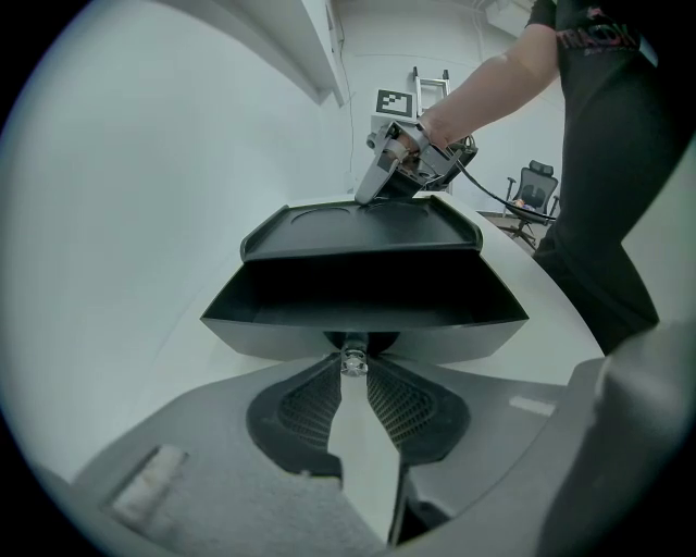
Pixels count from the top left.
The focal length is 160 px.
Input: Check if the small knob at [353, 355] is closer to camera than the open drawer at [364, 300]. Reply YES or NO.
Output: YES
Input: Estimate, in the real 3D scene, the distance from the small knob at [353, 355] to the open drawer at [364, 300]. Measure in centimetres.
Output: 9.0 cm
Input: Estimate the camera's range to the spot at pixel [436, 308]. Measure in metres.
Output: 0.170 m
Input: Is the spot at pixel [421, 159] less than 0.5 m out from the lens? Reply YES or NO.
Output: YES
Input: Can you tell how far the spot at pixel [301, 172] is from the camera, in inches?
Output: 27.2 in
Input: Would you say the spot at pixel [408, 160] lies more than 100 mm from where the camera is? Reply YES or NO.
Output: YES
